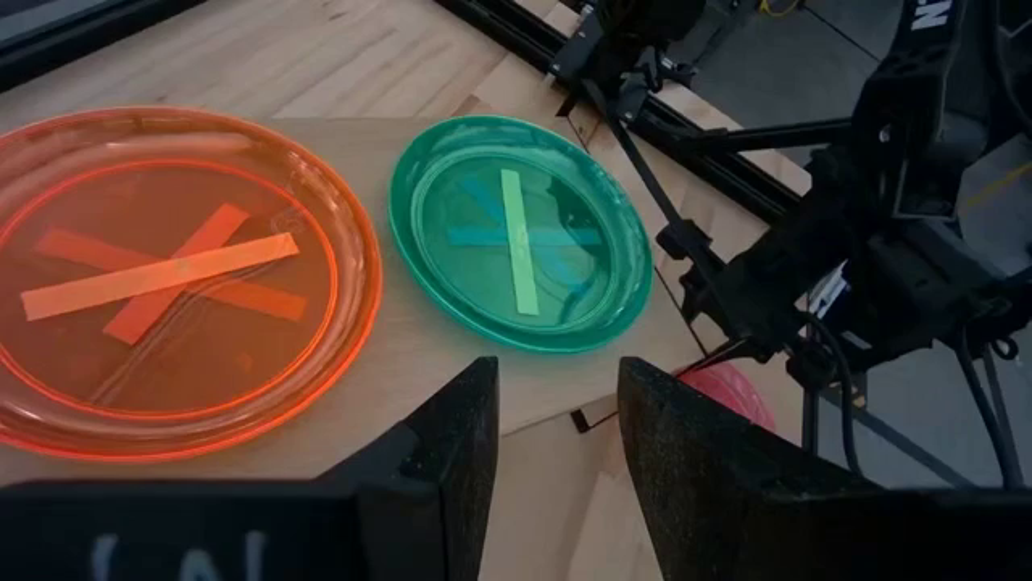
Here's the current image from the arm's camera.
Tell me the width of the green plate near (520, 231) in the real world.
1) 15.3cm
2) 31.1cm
1

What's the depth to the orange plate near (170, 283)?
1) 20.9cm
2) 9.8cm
1

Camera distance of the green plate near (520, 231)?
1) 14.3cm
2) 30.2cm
2

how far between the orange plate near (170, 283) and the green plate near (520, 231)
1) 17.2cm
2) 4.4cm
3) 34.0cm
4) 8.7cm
1

